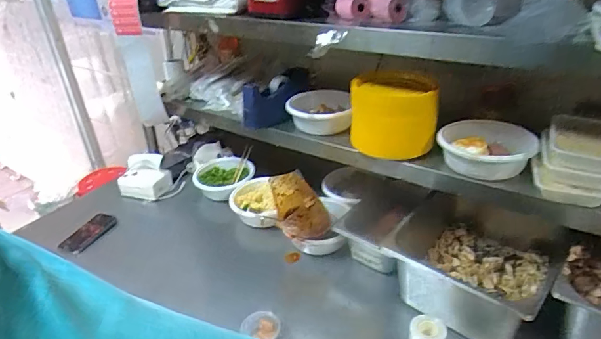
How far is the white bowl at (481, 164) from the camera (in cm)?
79.5
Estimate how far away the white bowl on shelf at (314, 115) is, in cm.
99.7
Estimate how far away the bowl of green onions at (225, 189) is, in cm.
122.7
